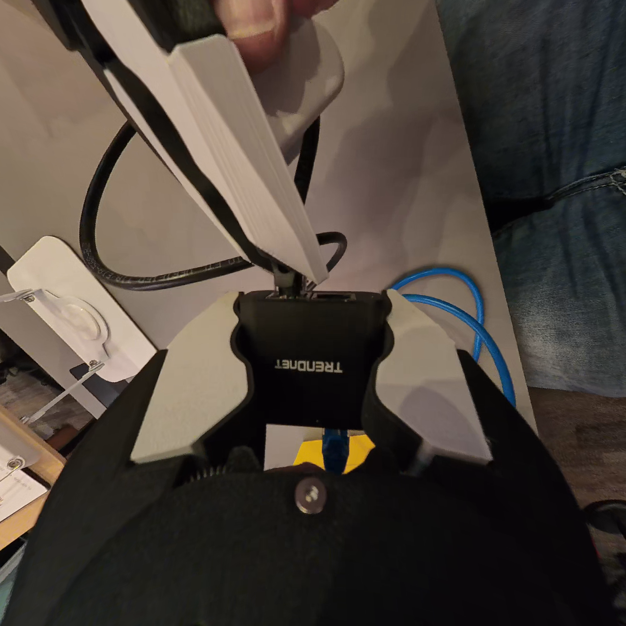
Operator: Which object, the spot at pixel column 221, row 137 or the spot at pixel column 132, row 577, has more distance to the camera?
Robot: spot at pixel column 221, row 137
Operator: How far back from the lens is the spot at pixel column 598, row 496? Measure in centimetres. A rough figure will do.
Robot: 124
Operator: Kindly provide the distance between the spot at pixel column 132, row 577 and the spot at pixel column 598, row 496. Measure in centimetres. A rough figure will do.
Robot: 201
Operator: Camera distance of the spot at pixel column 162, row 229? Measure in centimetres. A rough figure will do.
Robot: 30
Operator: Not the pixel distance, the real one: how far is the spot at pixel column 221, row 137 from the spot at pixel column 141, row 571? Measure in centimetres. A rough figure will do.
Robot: 8
